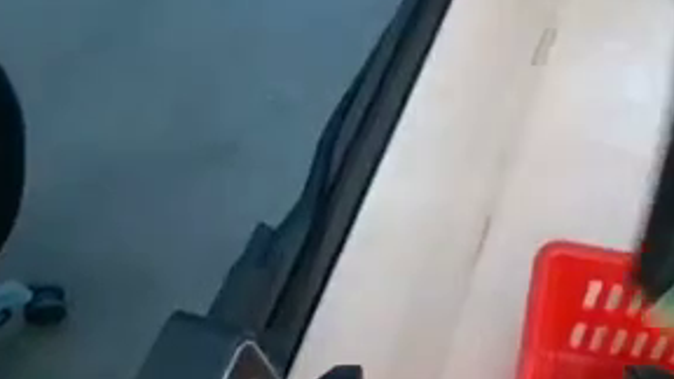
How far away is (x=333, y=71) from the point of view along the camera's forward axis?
1.407 m

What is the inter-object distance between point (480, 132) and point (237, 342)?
149mm

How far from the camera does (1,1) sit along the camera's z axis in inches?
62.27

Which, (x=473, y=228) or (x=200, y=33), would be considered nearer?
(x=473, y=228)

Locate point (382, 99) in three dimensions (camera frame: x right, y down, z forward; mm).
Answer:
(21, -39, 338)

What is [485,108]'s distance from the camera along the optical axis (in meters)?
0.329

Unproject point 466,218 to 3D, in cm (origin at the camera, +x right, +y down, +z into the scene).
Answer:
(5.2, 1.2, 30.1)

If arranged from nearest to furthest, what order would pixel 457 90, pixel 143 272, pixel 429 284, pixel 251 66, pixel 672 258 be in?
pixel 672 258 → pixel 429 284 → pixel 457 90 → pixel 143 272 → pixel 251 66

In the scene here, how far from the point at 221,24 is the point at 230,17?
2.4cm

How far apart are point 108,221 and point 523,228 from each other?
1077mm

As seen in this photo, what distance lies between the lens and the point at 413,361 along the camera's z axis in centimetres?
27.2

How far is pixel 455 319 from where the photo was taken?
0.279m

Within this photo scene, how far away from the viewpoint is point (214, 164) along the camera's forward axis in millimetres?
1321

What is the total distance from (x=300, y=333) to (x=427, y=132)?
10.3cm

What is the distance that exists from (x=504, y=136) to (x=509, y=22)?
6.6 cm

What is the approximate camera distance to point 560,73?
0.336 m

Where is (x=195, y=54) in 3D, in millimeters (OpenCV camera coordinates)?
(-252, -242, 1454)

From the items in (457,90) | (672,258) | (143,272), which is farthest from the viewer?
(143,272)

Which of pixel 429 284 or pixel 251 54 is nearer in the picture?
pixel 429 284

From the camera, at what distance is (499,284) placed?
0.284m

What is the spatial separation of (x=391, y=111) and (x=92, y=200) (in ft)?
3.475

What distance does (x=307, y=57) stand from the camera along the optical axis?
1.428 metres

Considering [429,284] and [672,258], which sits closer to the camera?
[672,258]
